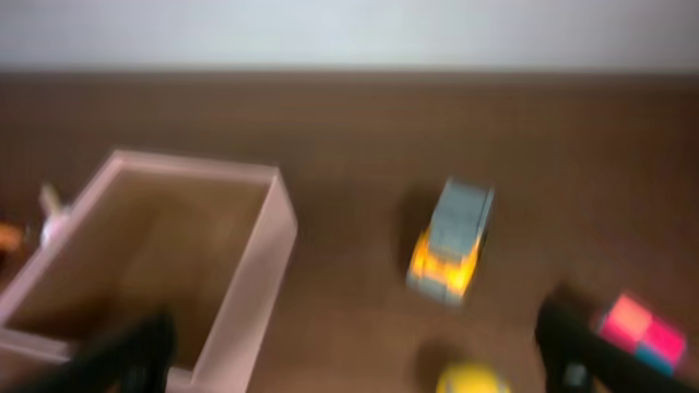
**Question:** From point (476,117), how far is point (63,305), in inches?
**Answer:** approx. 21.0 in

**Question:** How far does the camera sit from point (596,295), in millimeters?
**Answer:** approx. 346 mm

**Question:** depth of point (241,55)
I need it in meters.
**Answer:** approx. 0.619 m

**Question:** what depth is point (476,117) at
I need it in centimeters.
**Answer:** approx. 51.0 cm

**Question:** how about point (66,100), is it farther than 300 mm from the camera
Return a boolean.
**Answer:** true

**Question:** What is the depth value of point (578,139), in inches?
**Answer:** approx. 18.5 in

